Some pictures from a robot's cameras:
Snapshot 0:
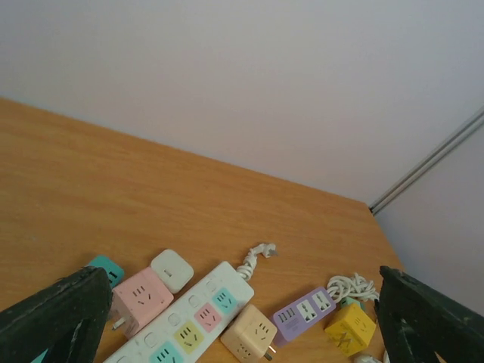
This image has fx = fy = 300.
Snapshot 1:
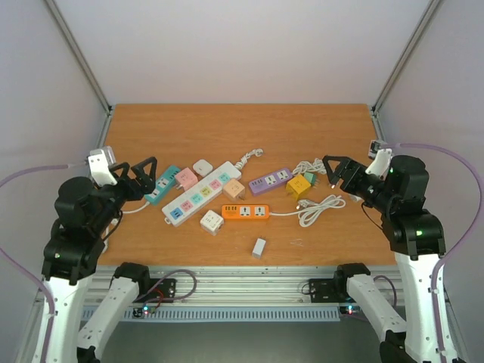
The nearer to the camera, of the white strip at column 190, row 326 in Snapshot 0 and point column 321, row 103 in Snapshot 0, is the white strip at column 190, row 326 in Snapshot 0.
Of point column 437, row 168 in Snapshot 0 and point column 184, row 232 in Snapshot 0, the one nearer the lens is point column 184, row 232 in Snapshot 0.
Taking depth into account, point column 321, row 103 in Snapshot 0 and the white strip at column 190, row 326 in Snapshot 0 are 555 millimetres apart.
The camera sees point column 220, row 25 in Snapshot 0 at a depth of 553 millimetres.
